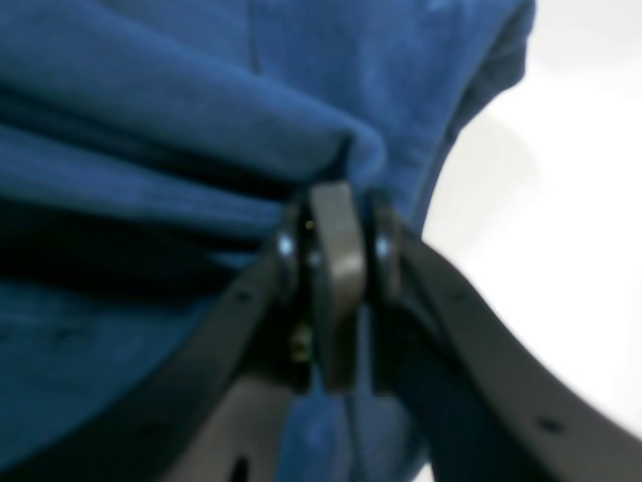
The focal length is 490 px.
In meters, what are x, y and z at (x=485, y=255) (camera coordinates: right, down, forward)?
(0.058, 0.005, 0.165)

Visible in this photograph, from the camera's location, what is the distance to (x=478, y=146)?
16.7cm

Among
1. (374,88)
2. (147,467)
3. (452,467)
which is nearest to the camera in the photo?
(147,467)

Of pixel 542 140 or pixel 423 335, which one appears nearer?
pixel 423 335

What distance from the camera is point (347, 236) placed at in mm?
97

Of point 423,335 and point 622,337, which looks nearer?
point 423,335

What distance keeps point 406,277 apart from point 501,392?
0.109 feet

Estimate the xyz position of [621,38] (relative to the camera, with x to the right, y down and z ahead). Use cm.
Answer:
(11.6, -7.8, 18.2)

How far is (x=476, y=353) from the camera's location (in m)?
0.068

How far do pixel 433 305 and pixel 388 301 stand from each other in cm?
1.2

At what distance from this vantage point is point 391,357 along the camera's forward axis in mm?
96

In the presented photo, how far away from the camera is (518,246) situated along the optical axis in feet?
0.550

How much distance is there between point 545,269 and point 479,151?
1.92 inches

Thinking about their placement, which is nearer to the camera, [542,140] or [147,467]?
[147,467]

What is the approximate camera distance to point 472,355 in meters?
0.067

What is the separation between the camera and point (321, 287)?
0.096m

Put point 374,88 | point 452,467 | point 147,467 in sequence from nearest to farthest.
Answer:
point 147,467 < point 452,467 < point 374,88

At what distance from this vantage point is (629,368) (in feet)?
0.569

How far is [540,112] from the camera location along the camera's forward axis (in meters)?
0.173

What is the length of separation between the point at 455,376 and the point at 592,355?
13.3 centimetres

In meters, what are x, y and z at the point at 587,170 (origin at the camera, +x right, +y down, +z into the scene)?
(0.099, -0.026, 0.175)

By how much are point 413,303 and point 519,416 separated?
3.1cm
